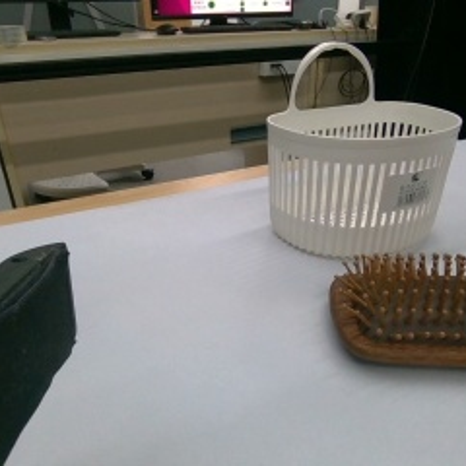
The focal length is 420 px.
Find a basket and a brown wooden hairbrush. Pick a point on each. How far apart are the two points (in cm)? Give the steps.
Basket: at (362, 154), depth ≈ 29.1 cm
Brown wooden hairbrush: at (399, 296), depth ≈ 25.1 cm
Difference across the image ≈ 9.3 cm
Depth difference = 29.1 - 25.1 = 4.0 cm
Distance = √(difference across the image² + depth difference²) = √(9.3² + 4.0²) = 10.1 cm
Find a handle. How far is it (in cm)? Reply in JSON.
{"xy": [331, 45], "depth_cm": 35.8}
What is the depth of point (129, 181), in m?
2.235
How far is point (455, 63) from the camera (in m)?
1.434
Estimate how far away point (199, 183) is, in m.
0.564
